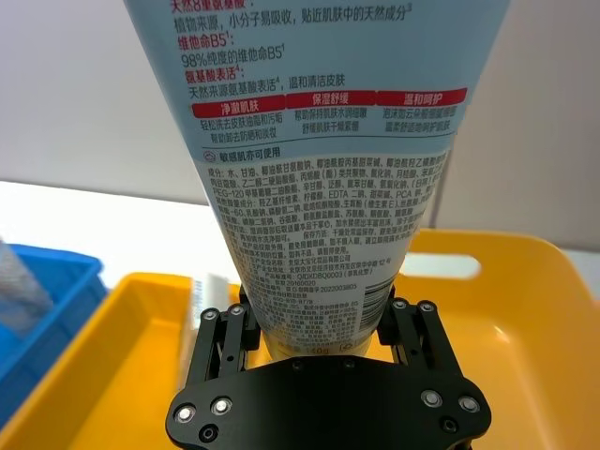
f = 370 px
Input: From the camera, how far is the spot at <449, 302>?
Output: 39.4 cm.
Input: What's the camera depth reading for the spot at <532, 345>?
Output: 35.6 cm.
Input: the depth at the spot at <17, 386>?
Output: 32.2 cm.
Input: How far does the camera sit from the spot at <526, 111>?
Output: 37.7 cm.
Input: How far is the spot at <336, 131> from where the picture was taken?
Output: 7.9 cm.
Input: Give me the range from the camera to the spot at <399, 84>.
Output: 7.2 cm.
Input: Is the spot at <21, 311> more than 50 cm from where the picture was taken? (yes/no)
Output: No.
